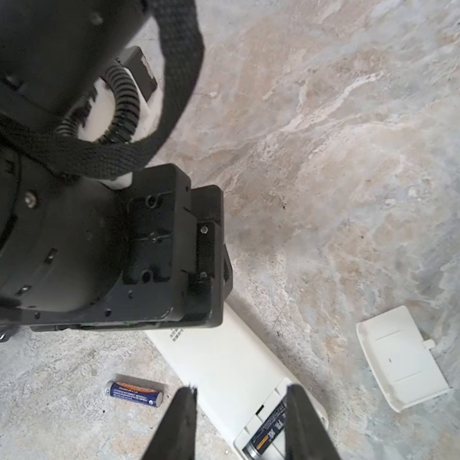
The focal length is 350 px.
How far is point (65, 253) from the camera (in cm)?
12.6
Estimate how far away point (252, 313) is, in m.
0.252
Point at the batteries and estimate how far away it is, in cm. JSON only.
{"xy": [266, 433], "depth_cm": 20.6}
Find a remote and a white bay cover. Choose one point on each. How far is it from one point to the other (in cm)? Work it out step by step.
Remote: pixel (225, 357), depth: about 23.1 cm
White bay cover: pixel (401, 357), depth: about 21.4 cm
Offset in the image plane: about 10.8 cm
Depth offset = 23.1 - 21.4 = 1.7 cm
Distance = sqrt(offset in the image plane^2 + depth offset^2) = sqrt(10.8^2 + 1.7^2) = 10.9 cm
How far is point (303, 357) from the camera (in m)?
0.232
